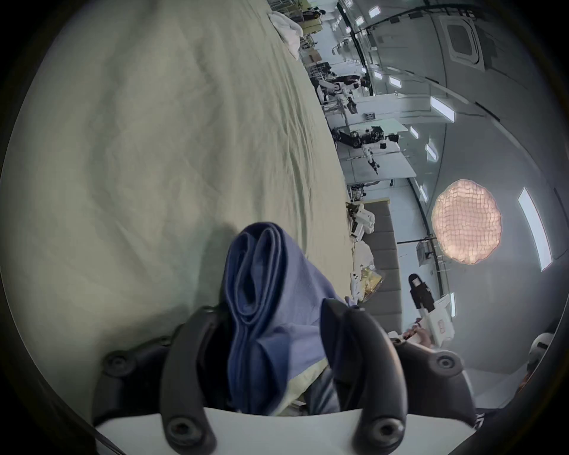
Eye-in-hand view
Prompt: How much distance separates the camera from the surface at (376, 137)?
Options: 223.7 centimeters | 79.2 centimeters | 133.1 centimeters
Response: 223.7 centimeters

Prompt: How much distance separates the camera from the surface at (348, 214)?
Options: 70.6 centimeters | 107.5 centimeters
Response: 107.5 centimeters

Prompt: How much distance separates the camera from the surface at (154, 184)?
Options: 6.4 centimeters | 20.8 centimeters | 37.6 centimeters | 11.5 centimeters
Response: 6.4 centimeters

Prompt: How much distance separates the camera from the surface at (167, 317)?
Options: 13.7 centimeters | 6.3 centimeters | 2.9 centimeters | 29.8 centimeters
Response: 6.3 centimeters

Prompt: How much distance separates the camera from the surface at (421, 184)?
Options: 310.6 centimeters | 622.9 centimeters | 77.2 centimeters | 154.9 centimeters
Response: 622.9 centimeters

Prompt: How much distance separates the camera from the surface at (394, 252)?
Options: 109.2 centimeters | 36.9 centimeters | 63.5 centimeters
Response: 109.2 centimeters

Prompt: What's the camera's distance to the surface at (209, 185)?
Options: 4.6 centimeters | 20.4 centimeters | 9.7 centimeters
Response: 9.7 centimeters

